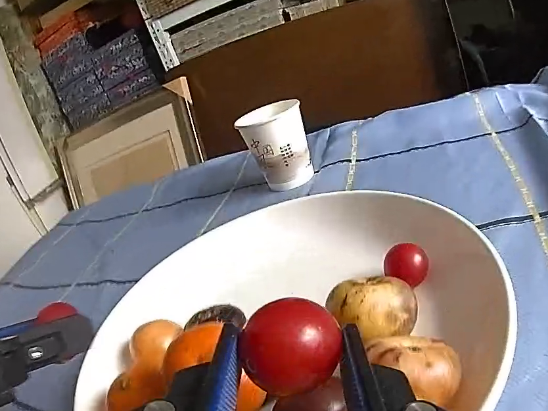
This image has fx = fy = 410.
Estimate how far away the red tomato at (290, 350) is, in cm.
11.5
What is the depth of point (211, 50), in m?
1.201
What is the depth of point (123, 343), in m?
0.256
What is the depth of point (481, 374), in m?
0.146
